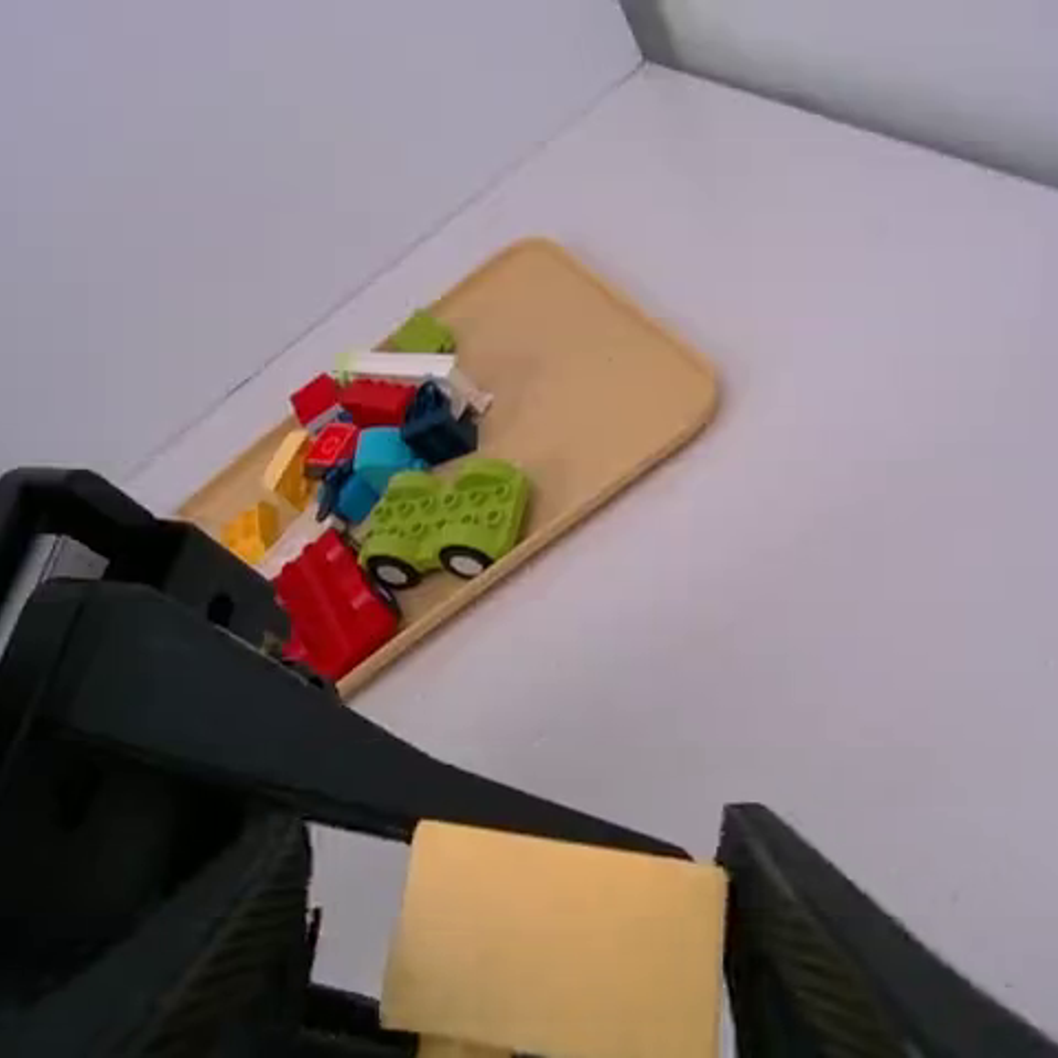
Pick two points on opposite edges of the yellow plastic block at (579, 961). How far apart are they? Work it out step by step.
Actual span: about 3.2 cm
Edge pixels: (392, 933), (721, 983)
Span in the image = sqrt((721 - 392)^2 + (983 - 933)^2) = 333 px
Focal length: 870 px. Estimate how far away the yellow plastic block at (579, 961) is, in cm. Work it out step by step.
Depth = focal length * actual span / span in the image = 870 * 3.2 / 333 = 8.4 cm
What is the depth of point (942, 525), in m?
0.339
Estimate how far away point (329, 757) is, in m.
0.102
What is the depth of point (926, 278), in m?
0.421
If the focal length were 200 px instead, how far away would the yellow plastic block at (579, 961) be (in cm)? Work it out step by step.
Depth = focal length * actual span / span in the image = 200 * 3.2 / 333 = 1.9 cm
